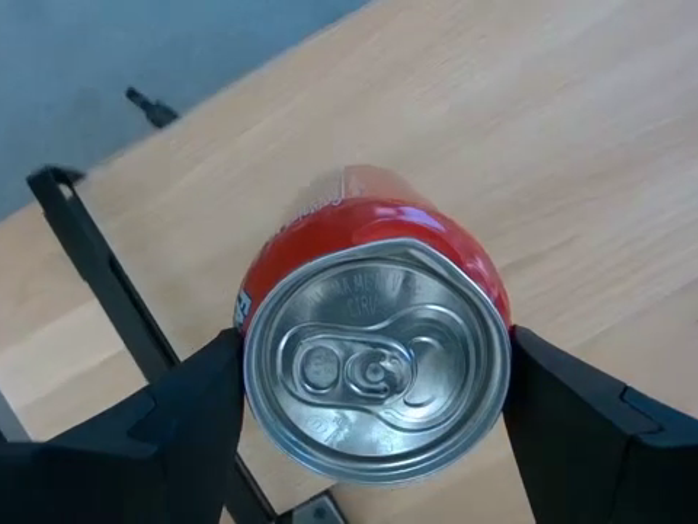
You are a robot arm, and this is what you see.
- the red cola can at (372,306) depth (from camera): 3.7 inches
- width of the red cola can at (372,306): 2.3 inches
